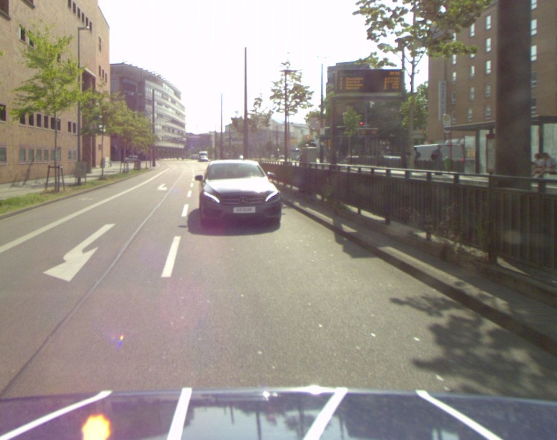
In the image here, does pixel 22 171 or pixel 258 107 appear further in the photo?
pixel 258 107

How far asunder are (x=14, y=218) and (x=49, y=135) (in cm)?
1524

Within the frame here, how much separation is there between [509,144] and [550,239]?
1.40m

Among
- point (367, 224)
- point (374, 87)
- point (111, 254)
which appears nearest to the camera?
point (111, 254)

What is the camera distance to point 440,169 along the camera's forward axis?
96.1 feet

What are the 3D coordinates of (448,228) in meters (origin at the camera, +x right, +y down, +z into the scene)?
(2.04, 0.06, 6.46)

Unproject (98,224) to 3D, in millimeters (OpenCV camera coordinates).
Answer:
(-4687, 140, 11164)

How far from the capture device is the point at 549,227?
471cm

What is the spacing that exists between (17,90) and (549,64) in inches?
2036

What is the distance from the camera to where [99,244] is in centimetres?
868

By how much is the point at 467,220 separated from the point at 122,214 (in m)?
9.61

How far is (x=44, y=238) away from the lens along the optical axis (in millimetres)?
9234

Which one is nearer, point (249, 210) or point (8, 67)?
point (249, 210)

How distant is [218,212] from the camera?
35.0 feet

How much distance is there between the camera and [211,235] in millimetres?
9539

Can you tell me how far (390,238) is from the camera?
26.0 ft

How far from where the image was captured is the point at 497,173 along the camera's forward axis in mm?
5833

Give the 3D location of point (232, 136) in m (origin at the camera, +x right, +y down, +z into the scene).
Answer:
(-5.30, -8.75, 47.48)

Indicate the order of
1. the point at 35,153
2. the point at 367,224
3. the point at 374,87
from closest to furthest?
the point at 367,224 → the point at 374,87 → the point at 35,153

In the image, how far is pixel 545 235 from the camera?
4786 millimetres

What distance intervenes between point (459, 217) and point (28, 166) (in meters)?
22.4

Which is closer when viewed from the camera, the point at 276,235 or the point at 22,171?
the point at 276,235

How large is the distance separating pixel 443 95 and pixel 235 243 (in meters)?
68.3
